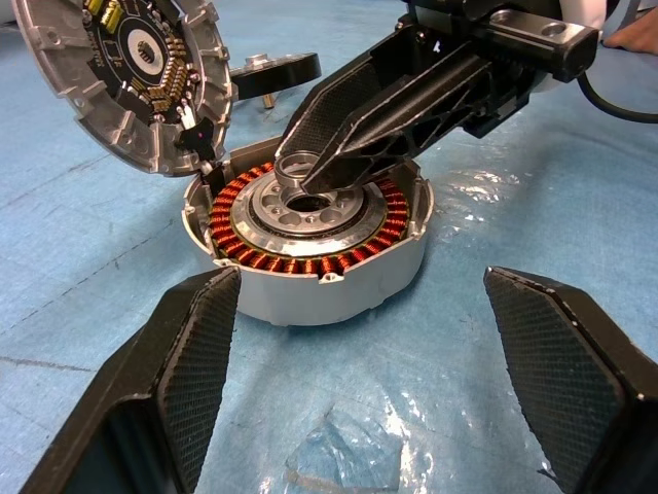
Prompt: What's the straight distance from point (393,232) over to point (401,298) in metres?
Response: 0.029 m

Prompt: In this picture, how far from the camera is point (173,91) in metres?
Response: 0.157 m

Prompt: Of point (393,232) and point (323,289), which lies nearer to the camera?
Response: point (323,289)

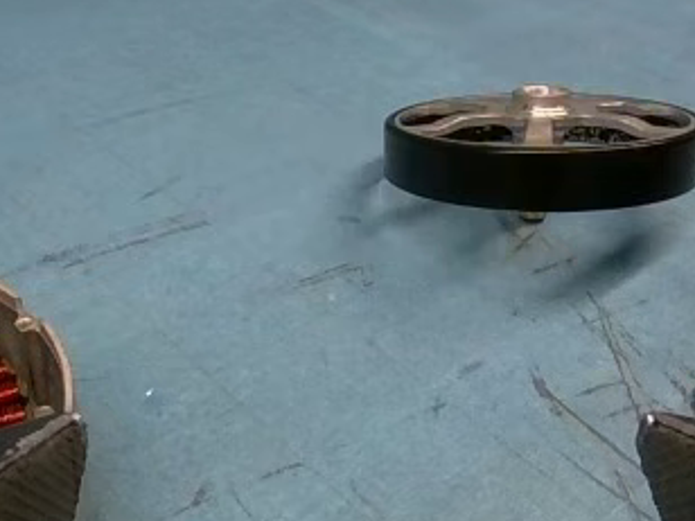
Prompt: What's the straight distance from point (332,84) over to point (339,395) in metres?
Response: 0.172 m

Prompt: In this picture, how far from the camera is point (572,86) in metres?
Response: 0.350 m

Prompt: Of point (332,84) and point (339,395), which lies nearer to the camera?
Response: point (339,395)

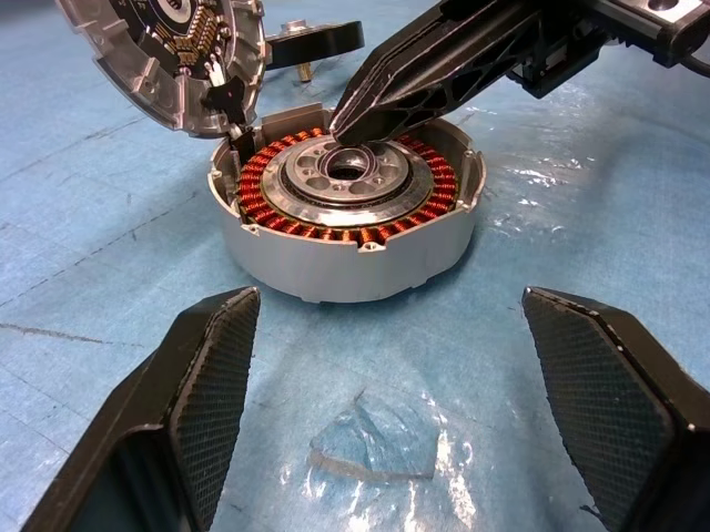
Prompt: What's the straight distance from point (312,495) over to point (66,379) in metres?
Response: 0.083 m

Prompt: In this picture, how far from the camera is point (312,495) in metres?
Response: 0.107 m

Prompt: Of point (469,275) and point (534,493), which lies nearer to the camera?
Response: point (534,493)

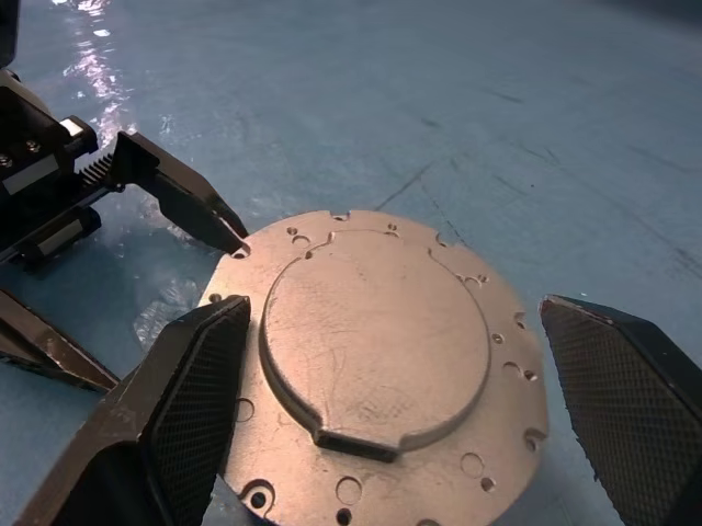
Prompt: What's the straight distance from point (444,429) over to point (284,346) in metres?
Response: 0.039 m

Prompt: In this picture, how far from the camera is point (284,346) in metres?
Response: 0.093 m

Prompt: Of point (444,429) and point (36,342), which lies nearer to the camera?
Response: point (444,429)

